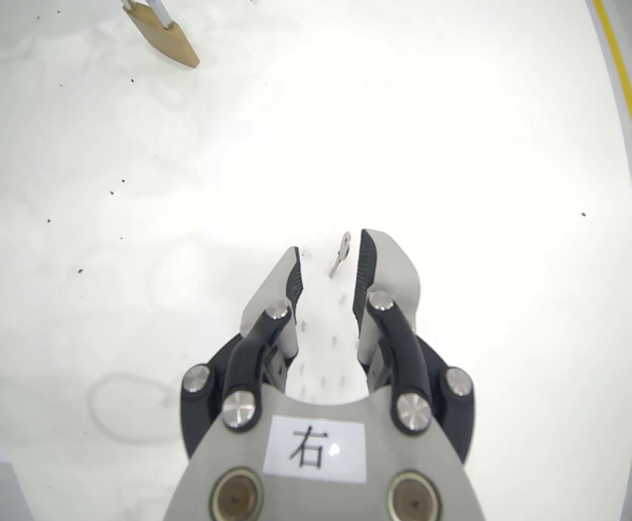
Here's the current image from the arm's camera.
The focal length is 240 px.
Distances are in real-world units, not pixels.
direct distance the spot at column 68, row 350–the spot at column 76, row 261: 0.069 m
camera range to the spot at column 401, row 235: 0.172 m
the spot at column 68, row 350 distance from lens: 0.160 m
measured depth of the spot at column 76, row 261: 0.161 m
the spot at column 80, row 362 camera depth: 0.160 m
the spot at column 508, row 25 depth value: 0.180 m
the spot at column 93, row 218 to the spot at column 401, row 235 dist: 0.228 m
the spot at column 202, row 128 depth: 0.167 m
